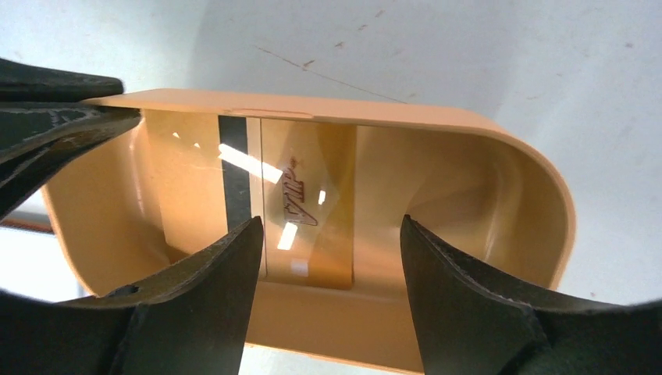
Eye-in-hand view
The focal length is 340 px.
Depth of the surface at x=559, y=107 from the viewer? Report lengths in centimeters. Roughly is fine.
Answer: 19 centimeters.
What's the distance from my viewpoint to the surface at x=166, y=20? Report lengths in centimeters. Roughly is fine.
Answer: 18 centimeters.
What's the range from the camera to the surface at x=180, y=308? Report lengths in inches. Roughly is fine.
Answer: 3 inches.
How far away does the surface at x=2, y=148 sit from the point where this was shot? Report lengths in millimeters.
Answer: 78 millimeters.
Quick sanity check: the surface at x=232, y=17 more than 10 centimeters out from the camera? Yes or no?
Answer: Yes.
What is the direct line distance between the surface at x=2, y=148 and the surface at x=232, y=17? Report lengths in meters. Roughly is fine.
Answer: 0.14 meters.
